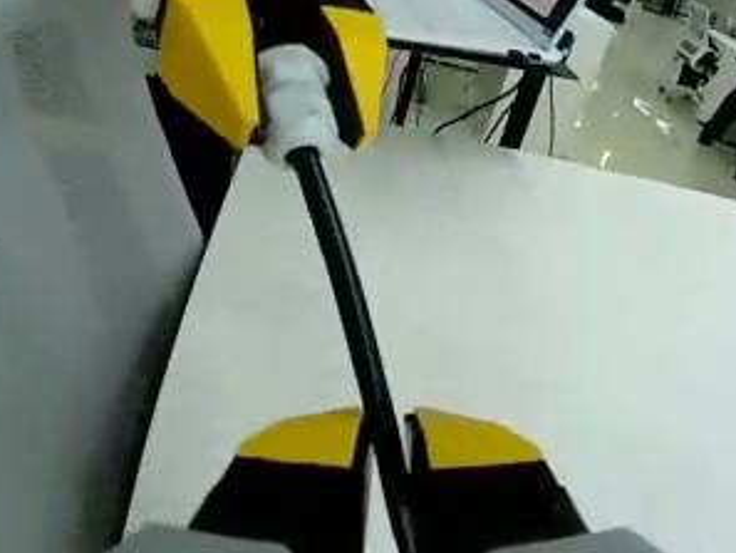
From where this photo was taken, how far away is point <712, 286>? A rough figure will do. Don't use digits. fifty-two centimetres
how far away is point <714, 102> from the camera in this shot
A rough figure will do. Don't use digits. three hundred fifteen centimetres
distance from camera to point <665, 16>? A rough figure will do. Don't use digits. four hundred thirty centimetres
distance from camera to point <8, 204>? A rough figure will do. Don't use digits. twenty-three centimetres
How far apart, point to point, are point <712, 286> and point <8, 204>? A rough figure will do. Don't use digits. sixty-six centimetres
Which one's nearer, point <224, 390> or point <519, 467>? point <519, 467>
